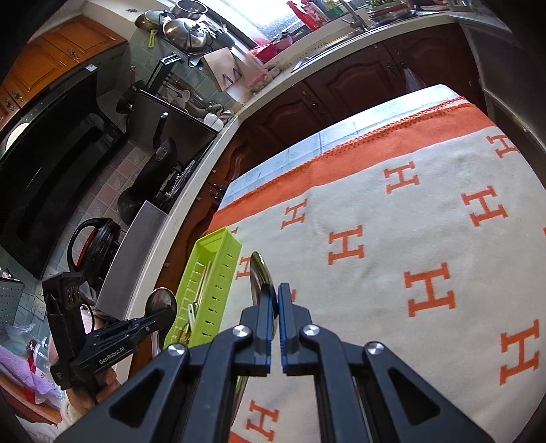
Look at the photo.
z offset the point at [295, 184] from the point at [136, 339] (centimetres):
21.8
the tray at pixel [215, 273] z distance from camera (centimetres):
33.0
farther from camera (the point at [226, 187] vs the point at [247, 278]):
point at [226, 187]
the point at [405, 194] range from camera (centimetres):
21.1
